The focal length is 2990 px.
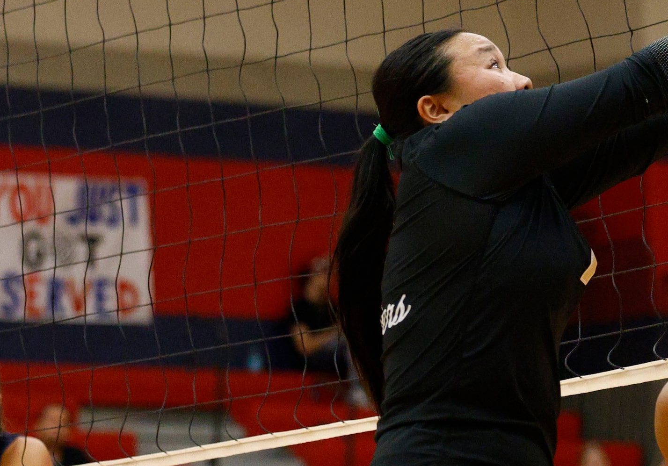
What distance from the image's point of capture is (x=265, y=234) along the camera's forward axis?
2718 centimetres

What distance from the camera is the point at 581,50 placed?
85.0 ft

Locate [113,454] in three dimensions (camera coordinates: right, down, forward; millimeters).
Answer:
(-1670, 1680, 22729)

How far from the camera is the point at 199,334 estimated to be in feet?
87.7

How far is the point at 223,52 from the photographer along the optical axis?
26.5 meters

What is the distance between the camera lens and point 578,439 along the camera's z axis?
27.1 m

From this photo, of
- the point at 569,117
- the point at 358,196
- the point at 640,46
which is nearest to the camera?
the point at 569,117

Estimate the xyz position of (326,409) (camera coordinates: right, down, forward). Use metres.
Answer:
(-0.06, 1.48, 25.10)

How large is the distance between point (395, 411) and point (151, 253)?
20.5 metres

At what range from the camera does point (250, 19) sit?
26835 mm

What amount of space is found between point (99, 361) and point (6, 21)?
121 inches

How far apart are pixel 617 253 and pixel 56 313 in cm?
507

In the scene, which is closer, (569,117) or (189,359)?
(569,117)

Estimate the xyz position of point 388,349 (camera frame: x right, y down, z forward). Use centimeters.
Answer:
(10, 21, 531)

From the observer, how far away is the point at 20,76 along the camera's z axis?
25741mm

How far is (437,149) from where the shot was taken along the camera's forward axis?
17.0ft

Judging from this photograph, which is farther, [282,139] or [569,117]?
[282,139]

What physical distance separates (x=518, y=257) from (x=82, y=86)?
2114 cm

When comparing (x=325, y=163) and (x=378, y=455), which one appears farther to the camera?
(x=325, y=163)

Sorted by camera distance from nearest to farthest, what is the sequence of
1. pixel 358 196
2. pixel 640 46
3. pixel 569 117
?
1. pixel 569 117
2. pixel 358 196
3. pixel 640 46

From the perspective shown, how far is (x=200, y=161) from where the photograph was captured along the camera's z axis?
89.0 ft

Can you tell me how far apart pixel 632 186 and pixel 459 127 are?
2029cm

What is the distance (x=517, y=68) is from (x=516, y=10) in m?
0.61
